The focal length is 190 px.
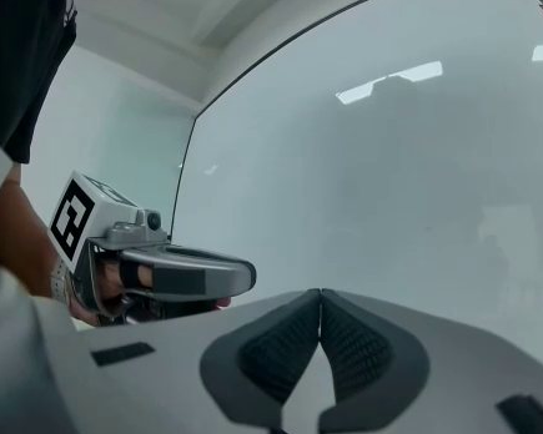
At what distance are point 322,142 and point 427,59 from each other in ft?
0.689

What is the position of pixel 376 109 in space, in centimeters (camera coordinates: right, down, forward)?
(14.4, -15.5, 21.4)

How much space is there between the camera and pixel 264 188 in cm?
38.4

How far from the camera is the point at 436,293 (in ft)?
0.474

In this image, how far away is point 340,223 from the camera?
246 millimetres

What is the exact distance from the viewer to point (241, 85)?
0.570 meters

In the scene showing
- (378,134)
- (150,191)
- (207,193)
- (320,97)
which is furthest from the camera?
(150,191)

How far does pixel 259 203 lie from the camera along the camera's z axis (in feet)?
1.281

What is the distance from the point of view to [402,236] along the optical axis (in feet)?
0.590

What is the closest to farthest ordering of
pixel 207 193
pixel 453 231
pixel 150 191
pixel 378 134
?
pixel 453 231 → pixel 378 134 → pixel 207 193 → pixel 150 191

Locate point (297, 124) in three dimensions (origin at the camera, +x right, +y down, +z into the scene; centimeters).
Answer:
(4.5, -17.8, 33.3)

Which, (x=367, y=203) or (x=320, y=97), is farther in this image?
(x=320, y=97)

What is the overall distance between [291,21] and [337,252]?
72.34 inches

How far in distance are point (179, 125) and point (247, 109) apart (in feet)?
6.259

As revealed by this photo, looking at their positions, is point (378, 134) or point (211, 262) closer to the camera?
point (211, 262)

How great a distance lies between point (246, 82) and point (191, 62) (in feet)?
8.032

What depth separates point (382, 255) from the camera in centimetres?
19.7

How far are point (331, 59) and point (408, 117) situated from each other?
8.93 inches

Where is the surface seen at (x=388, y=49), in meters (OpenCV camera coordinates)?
(0.176, -0.274, 0.196)

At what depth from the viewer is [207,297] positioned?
14.3 cm

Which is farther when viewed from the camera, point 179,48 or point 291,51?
point 179,48

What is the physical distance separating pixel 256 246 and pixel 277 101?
12.84 inches

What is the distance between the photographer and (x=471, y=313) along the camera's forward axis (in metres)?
0.113
